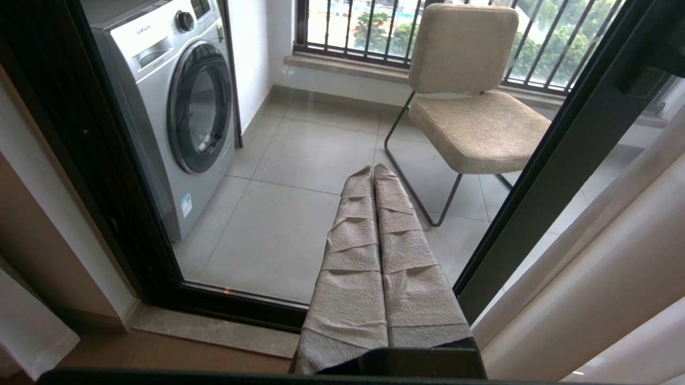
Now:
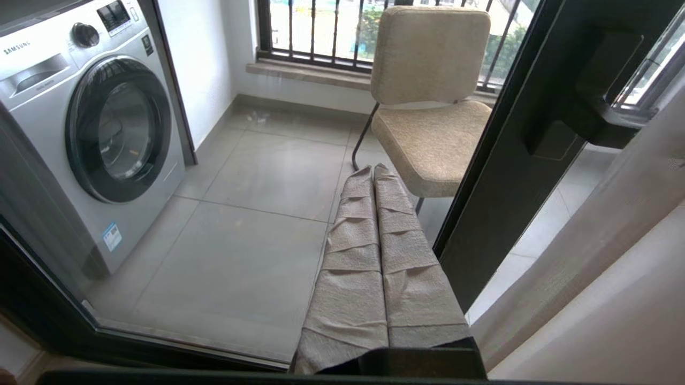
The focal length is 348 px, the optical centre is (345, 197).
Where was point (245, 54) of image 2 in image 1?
[283, 47]
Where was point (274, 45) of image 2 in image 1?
[309, 39]
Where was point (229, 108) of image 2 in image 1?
[267, 97]
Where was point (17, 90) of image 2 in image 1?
[141, 65]
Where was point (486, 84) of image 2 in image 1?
[506, 79]
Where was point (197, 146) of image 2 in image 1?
[243, 130]
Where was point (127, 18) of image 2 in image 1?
[208, 8]
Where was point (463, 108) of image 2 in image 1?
[491, 98]
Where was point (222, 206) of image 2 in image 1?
[271, 184]
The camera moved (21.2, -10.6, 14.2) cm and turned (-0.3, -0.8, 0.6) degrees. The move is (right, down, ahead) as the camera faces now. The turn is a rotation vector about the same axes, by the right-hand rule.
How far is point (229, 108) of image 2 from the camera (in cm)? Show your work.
Same point in image 1: (267, 97)
Lens distortion: small
With the camera's turn undone = (267, 97) rotated by (0.3, 0.8, -0.6) degrees = (271, 96)
Disparity in x = 271 - 229 = 42 px
Pixels from centre = 271 - 345 = -74 px
Depth = (focal length · move right - pixels from centre · move ahead) / disparity = (348 · 21.2 - (-74) · 14.2) / 42 = (7377.6 - (-1050.8)) / 42 = 8428.4 / 42 = 200.7 cm
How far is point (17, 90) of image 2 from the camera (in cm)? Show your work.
Same point in image 1: (141, 65)
Lens distortion: small
With the camera's turn undone = (141, 65) rotated by (0.3, 0.8, -0.6) degrees = (146, 66)
Disparity in x = 146 - 17 = 129 px
Pixels from centre = 146 - 345 = -199 px
Depth = (focal length · move right - pixels from centre · move ahead) / disparity = (348 · 21.2 - (-199) · 14.2) / 129 = (7377.6 - (-2825.8)) / 129 = 10203.4 / 129 = 79.1 cm
